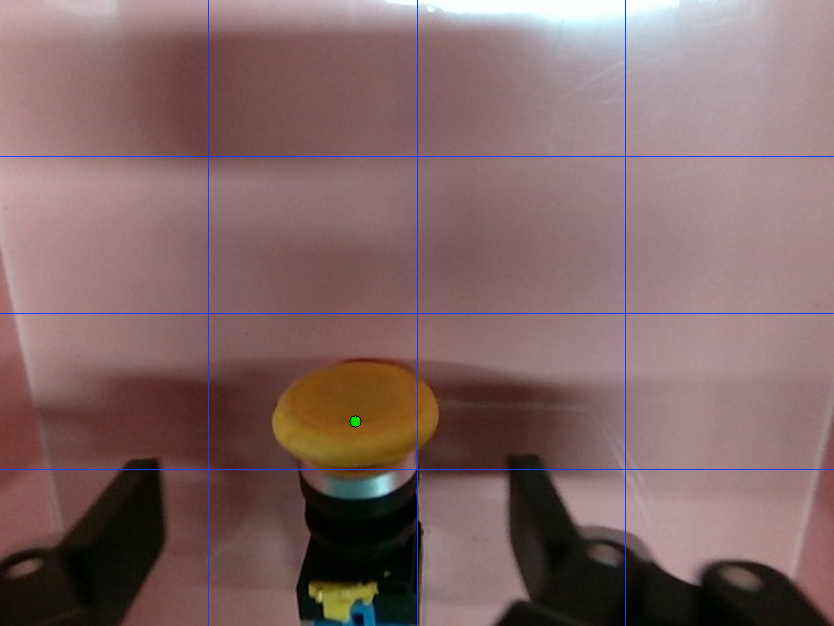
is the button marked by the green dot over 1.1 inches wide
yes
